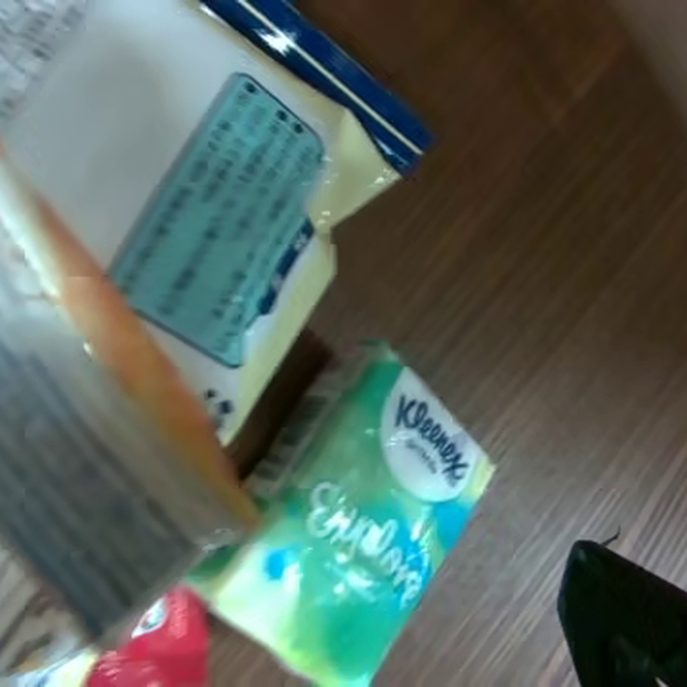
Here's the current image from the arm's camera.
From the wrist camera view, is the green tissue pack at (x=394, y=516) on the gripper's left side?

no

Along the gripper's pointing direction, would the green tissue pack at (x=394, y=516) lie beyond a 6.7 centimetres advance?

no

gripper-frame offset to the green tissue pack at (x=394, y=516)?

3.2 centimetres right; 3.0 centimetres down; 4.9 centimetres forward

